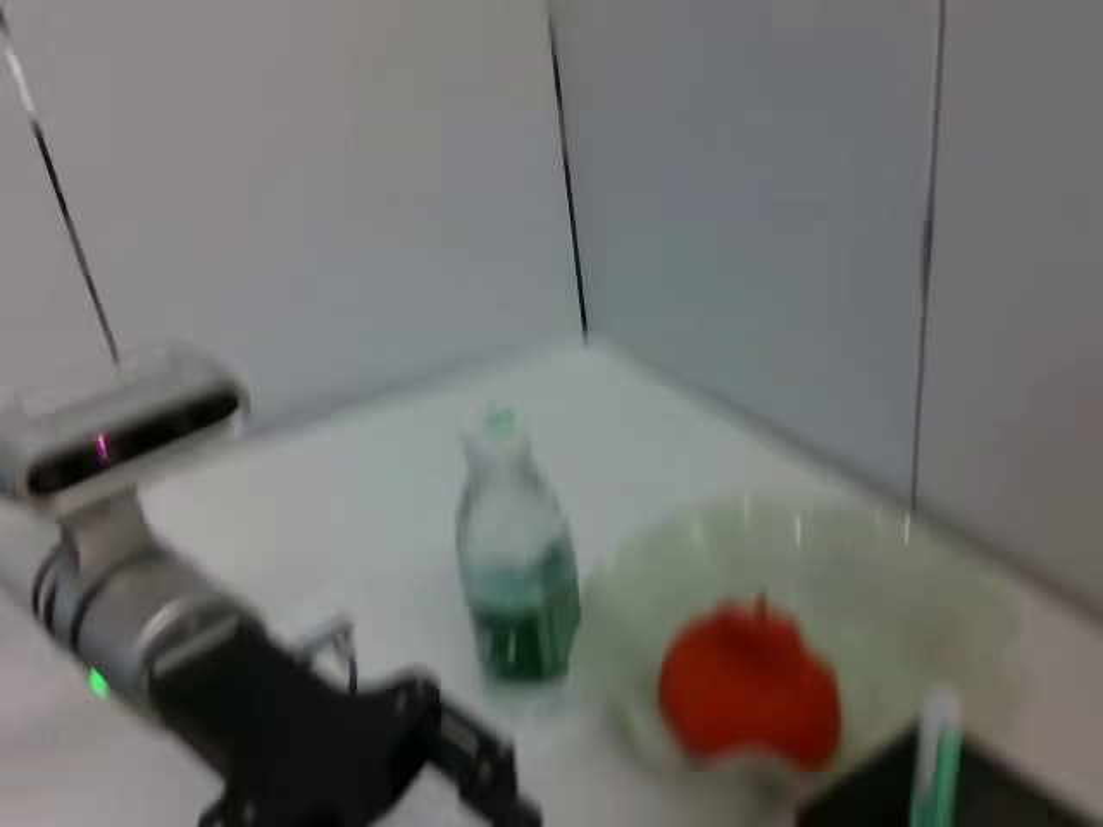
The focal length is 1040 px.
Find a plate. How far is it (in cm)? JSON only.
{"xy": [895, 586], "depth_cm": 57.8}
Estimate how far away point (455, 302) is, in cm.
93.4
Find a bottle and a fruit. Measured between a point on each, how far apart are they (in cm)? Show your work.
Bottle: at (512, 567), depth ≈ 50.8 cm
Fruit: at (752, 684), depth ≈ 49.5 cm
Offset in the image plane ≈ 12.6 cm
Depth offset = 50.8 − 49.5 = 1.3 cm
Distance = √(offset in the image plane² + depth offset²) = √(12.6² + 1.3²) = 12.7 cm
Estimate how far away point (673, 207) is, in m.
0.804
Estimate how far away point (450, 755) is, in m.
0.347
